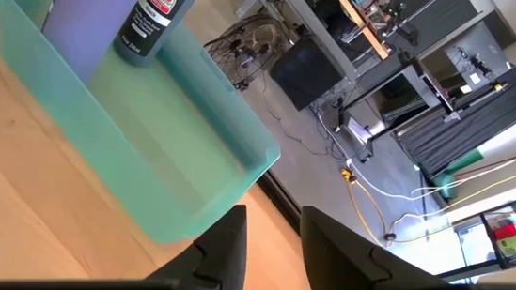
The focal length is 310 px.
Q1. Pushed sideways the short way to the frame's border, which border does the purple bottle at <84, 22> hit, left or right?
(A) right
(B) left
A1. (B) left

Q2. Sweeping right in the camera image, does the gripper travel toward or away from the purple bottle at <84, 22>?
(A) away from
(B) toward
A2. (A) away from

